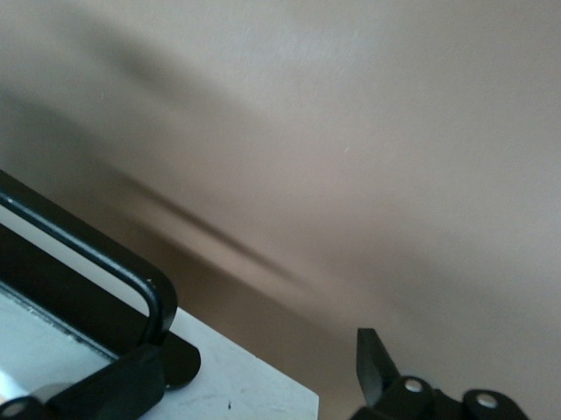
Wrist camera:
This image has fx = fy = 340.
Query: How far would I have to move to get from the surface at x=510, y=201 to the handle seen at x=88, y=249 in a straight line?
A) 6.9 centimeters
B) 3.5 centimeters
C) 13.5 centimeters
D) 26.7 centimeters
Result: D
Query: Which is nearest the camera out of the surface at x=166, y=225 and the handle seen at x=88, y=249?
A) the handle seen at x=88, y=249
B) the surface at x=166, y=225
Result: A
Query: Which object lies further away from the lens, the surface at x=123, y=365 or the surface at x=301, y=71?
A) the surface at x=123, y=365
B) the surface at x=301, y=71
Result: B
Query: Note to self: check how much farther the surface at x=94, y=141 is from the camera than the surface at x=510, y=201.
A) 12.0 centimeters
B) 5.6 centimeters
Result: B
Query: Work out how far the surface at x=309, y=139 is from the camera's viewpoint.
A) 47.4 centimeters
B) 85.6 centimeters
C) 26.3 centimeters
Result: C
